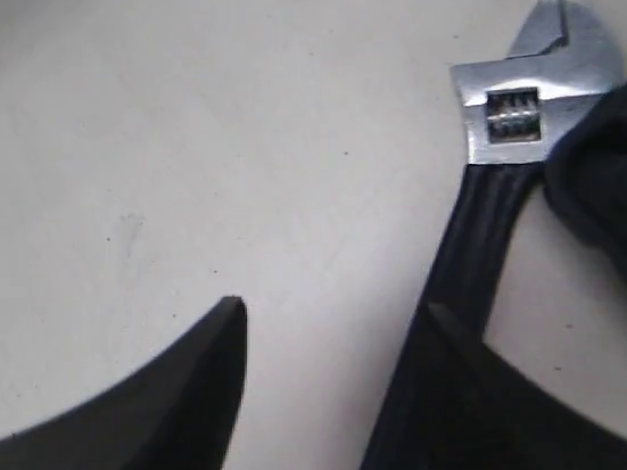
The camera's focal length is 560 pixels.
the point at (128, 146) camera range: 222 mm
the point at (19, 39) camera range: 237 mm
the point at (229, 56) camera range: 216 mm
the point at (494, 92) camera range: 190 mm
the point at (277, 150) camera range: 208 mm
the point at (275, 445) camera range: 199 mm
